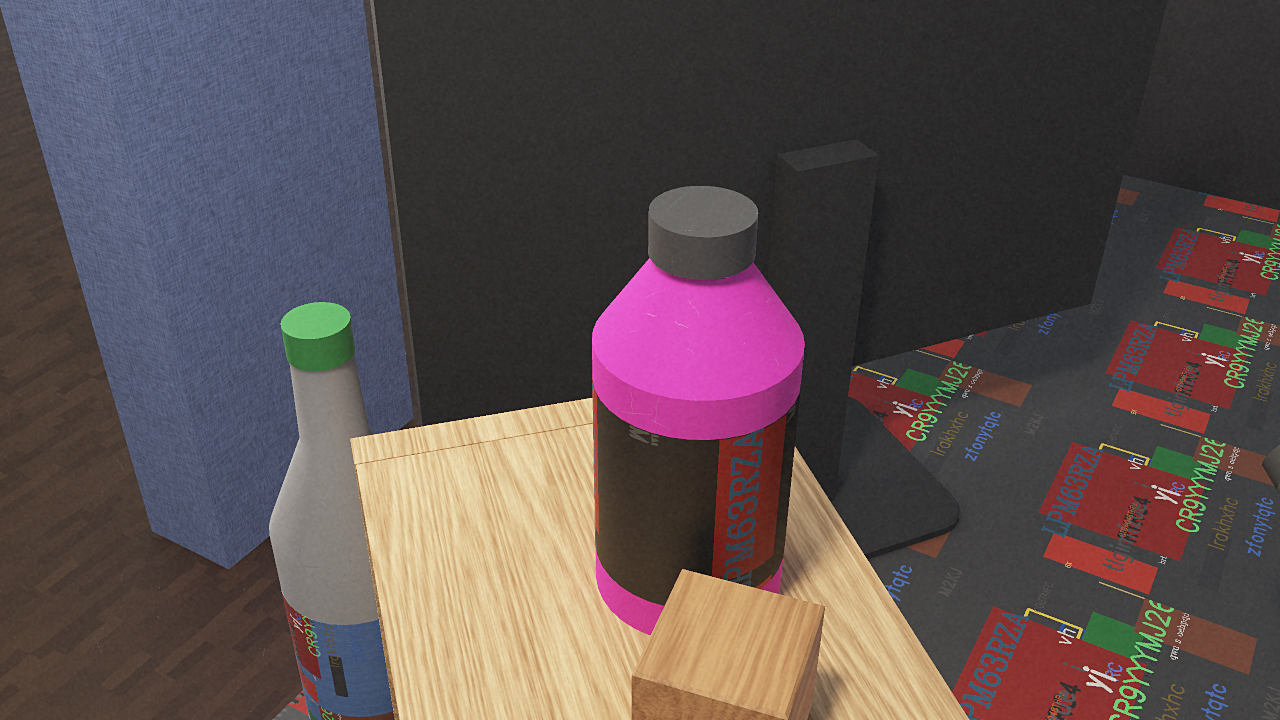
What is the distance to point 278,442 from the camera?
204.2cm

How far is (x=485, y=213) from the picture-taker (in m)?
0.680

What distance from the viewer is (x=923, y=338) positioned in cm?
87.9

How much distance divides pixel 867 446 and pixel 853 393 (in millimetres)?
82

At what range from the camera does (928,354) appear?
41.83 inches

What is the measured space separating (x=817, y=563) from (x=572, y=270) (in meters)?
0.340

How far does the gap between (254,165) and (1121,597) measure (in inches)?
54.86

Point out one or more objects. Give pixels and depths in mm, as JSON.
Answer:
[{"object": "monitor", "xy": [792, 110], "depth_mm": 727}]

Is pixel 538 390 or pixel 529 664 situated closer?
pixel 529 664

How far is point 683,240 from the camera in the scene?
0.329 m

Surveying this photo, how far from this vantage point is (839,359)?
81.6 centimetres

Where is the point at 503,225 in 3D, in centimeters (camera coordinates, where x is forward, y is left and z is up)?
(68.9, 7.6, 7.5)

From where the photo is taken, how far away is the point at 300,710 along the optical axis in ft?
2.445

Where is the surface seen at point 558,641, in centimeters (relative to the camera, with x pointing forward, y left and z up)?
(39.2, 2.6, -8.9)

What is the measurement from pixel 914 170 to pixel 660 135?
187mm

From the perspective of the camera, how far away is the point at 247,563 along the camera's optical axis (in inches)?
80.54

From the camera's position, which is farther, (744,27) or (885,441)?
(885,441)

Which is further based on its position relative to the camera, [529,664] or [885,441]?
[885,441]
